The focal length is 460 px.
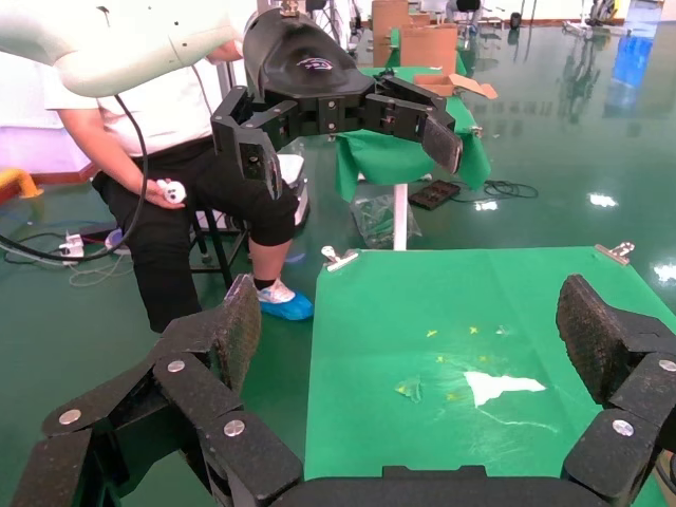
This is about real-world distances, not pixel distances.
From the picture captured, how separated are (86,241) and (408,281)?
1.823 m

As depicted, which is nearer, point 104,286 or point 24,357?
point 24,357

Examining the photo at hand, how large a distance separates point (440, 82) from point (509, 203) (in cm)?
76.7

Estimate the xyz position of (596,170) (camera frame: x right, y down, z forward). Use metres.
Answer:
(1.626, -0.524, 2.767)

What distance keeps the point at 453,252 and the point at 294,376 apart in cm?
81.1

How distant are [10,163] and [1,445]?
171.4 centimetres

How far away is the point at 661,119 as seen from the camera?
3.467 metres

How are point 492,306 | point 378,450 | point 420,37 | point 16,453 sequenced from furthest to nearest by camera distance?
1. point 420,37
2. point 16,453
3. point 492,306
4. point 378,450

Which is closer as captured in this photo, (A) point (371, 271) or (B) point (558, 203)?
(A) point (371, 271)

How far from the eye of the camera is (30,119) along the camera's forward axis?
8.141 ft

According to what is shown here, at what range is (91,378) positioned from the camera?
1557mm

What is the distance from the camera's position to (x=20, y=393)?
1524mm

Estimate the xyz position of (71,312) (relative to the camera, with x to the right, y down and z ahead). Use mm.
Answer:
(-1019, 226, 1847)

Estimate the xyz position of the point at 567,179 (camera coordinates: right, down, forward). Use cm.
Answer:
(140.5, -45.6, 270.6)

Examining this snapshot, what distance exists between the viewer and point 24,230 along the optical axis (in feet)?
7.806

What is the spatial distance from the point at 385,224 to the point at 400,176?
678 mm

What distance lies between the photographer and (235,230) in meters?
2.214

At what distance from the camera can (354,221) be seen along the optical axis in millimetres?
2412

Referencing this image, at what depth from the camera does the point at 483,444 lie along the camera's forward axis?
0.564m

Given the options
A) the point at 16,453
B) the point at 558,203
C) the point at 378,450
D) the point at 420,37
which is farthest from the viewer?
the point at 420,37

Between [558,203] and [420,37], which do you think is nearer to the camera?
[558,203]

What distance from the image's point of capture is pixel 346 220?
2427 mm

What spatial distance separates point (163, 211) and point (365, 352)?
0.760 meters
